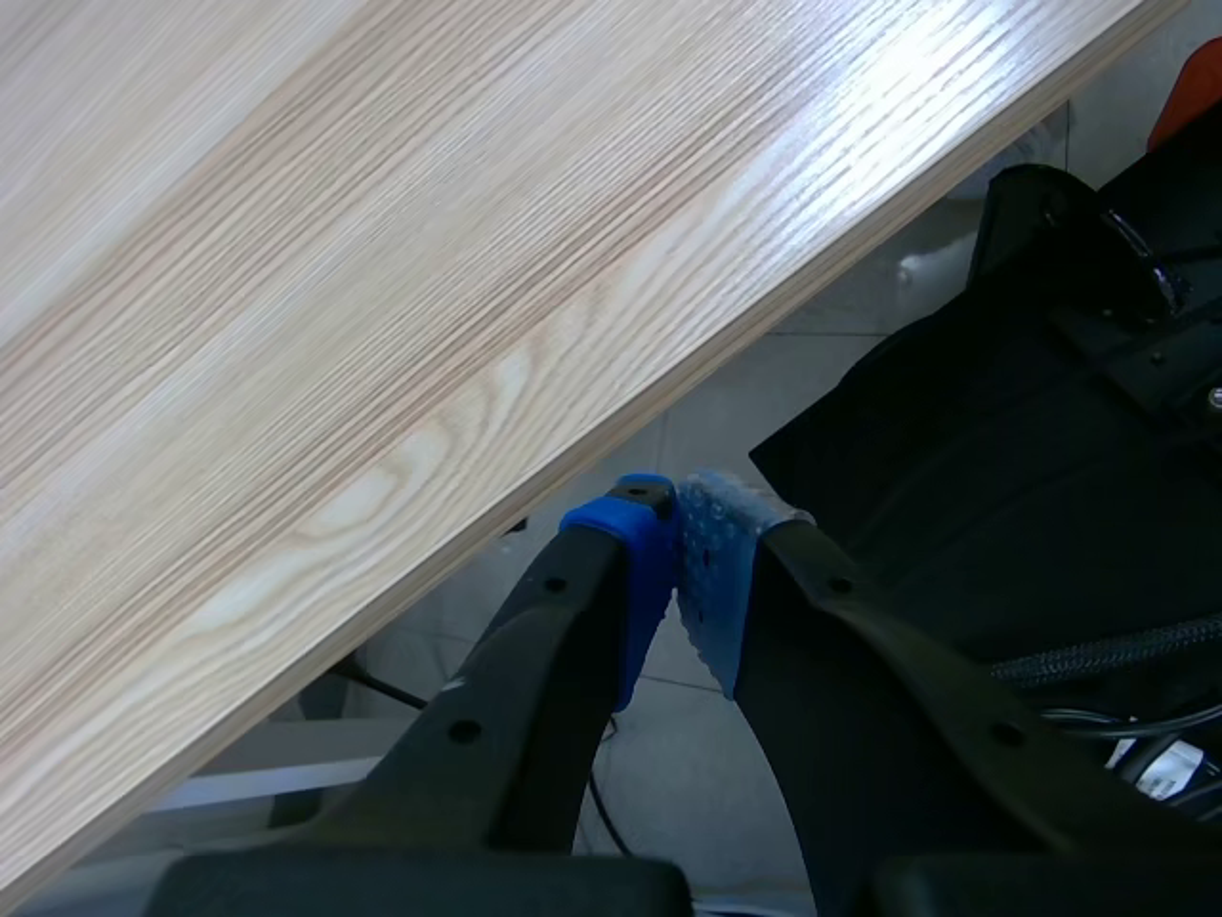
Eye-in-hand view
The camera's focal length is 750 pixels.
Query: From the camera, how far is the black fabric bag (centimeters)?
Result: About 36.0 cm.
